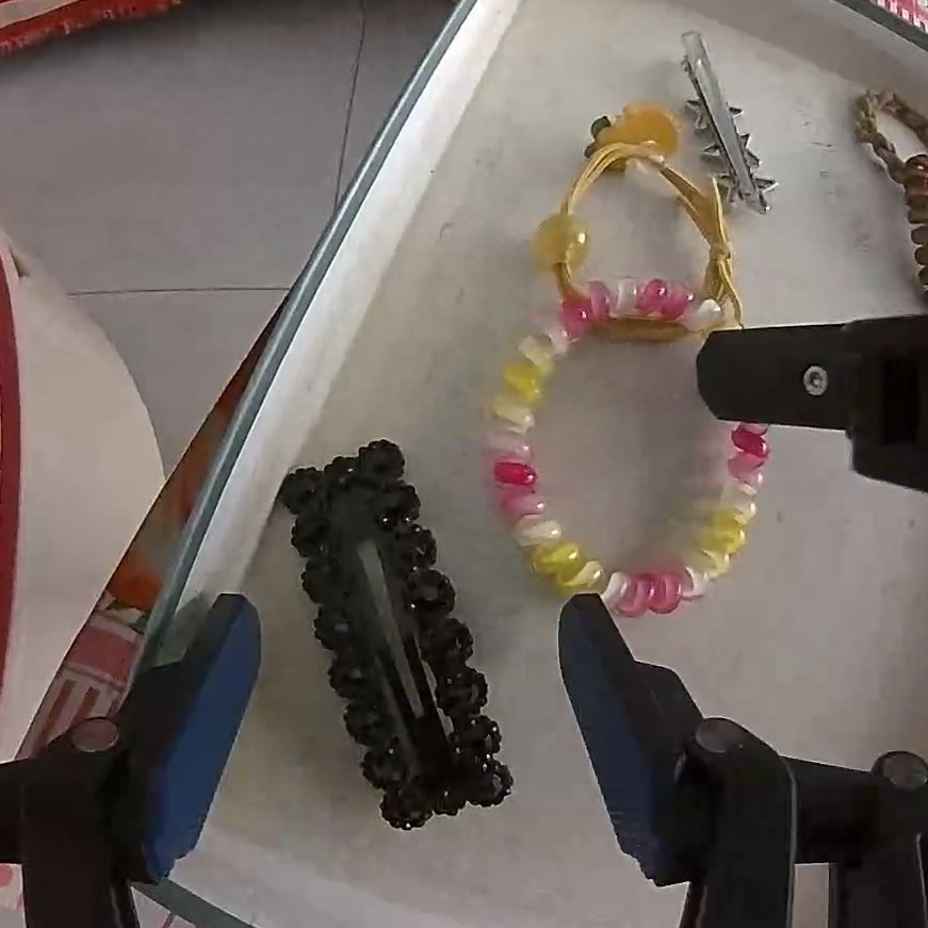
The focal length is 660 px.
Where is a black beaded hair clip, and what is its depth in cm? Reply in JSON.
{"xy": [404, 674], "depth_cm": 12.4}
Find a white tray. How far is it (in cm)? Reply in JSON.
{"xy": [872, 621], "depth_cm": 12.5}
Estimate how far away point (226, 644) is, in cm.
10.0
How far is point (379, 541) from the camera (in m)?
0.13
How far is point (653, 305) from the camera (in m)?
0.14
